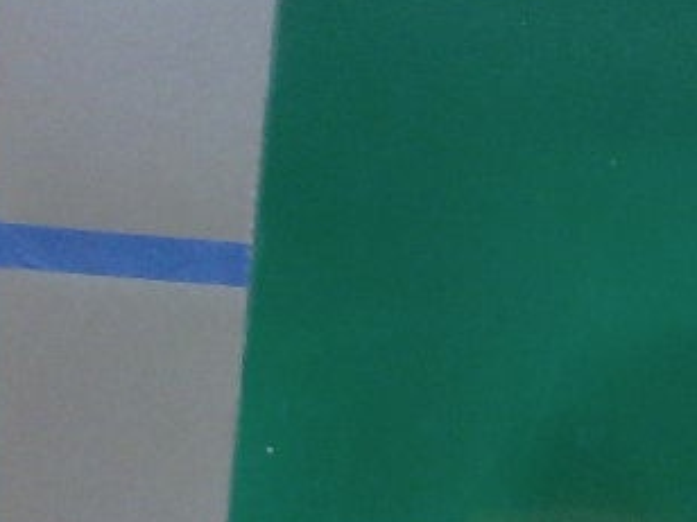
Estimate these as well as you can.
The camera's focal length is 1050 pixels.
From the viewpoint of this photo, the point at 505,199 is 17.3 cm away.
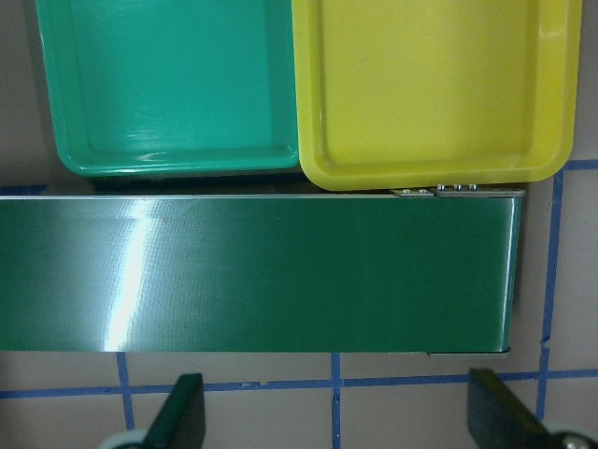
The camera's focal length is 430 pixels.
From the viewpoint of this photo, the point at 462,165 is 43.6 cm away.
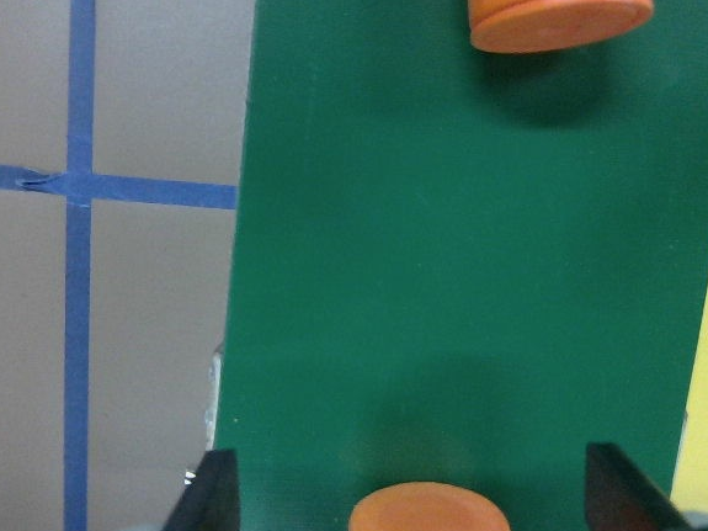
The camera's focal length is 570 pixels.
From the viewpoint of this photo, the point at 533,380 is 18.3 cm away.
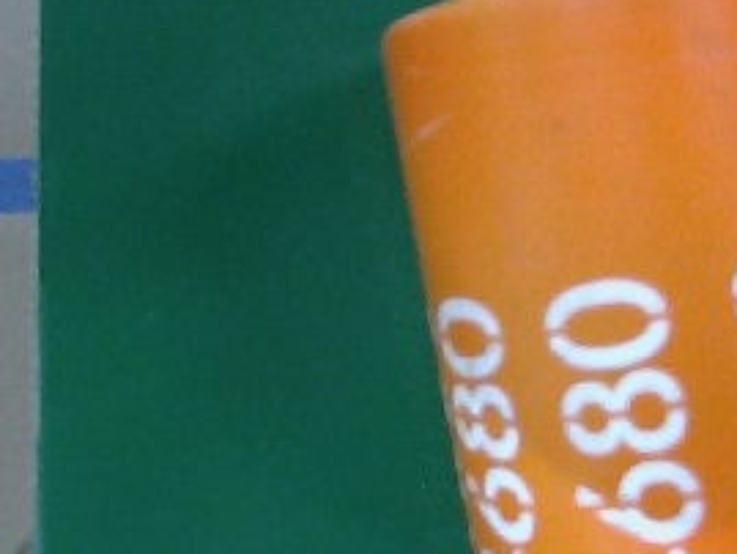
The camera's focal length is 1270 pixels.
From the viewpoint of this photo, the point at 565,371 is 12.4 cm away.
